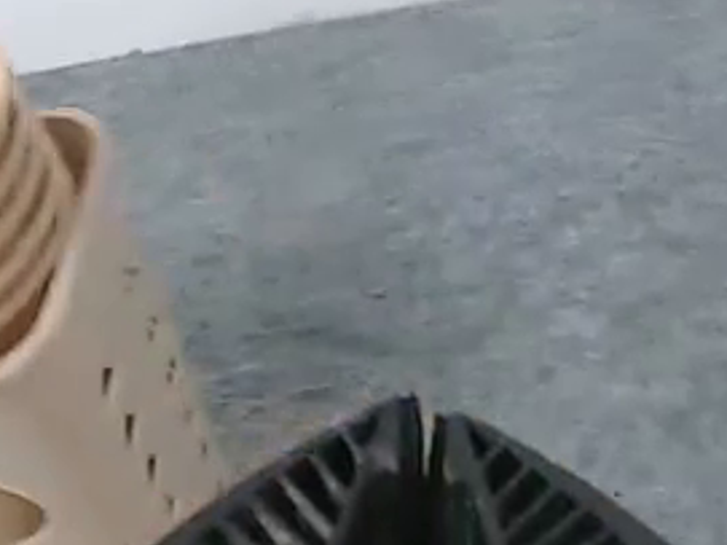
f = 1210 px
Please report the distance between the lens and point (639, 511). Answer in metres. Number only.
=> 0.344
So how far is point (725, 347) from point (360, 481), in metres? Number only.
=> 0.283
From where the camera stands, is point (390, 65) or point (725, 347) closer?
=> point (725, 347)
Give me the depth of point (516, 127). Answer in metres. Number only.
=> 0.459
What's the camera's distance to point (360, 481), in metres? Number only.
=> 0.115
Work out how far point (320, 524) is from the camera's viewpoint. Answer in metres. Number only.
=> 0.110
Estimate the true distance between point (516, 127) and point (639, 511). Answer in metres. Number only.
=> 0.171
